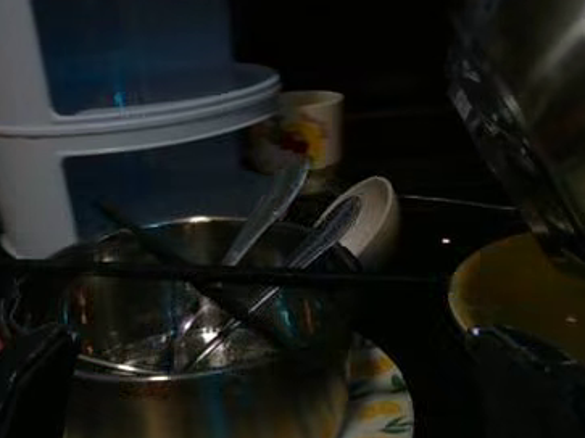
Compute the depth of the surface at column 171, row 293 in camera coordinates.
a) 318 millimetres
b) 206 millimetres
a
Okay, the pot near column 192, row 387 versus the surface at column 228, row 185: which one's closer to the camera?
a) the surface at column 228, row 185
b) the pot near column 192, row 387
b
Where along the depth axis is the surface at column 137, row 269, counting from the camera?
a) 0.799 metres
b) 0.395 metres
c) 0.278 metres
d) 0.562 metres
c
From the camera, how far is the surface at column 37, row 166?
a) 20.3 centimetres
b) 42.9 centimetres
b
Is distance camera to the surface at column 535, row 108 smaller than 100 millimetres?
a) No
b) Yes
a
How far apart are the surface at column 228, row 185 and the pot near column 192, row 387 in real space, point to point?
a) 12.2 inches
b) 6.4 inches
a
